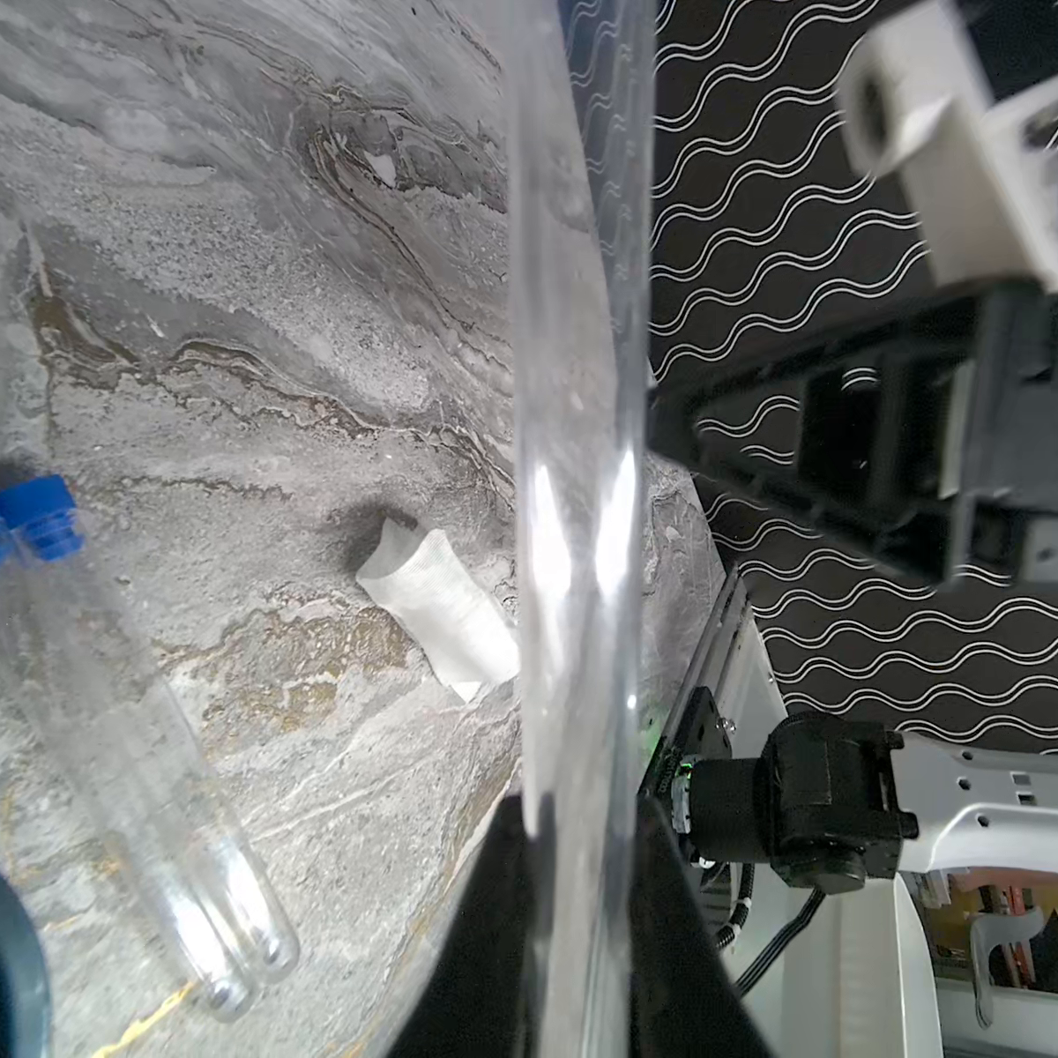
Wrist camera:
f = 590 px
[request] In a nearest-first ordering of the white tissue and the blue cap seen at (x=37, y=504) by distance from the camera, would placing the blue cap seen at (x=37, y=504) second be wrong or correct?
[reply] Wrong
[request] Which way would a fan aimed from the white tissue at the blue cap seen at (x=37, y=504) push the air, left or right as seen by the camera?
[reply] Left
[request] Would the blue cap seen at (x=37, y=504) sit on the left once the photo is rotated through 180 degrees?
[reply] No
[request] With depth measured from the camera, does `depth(the white tissue) > depth(the blue cap seen at (x=37, y=504))` hold?
[reply] Yes
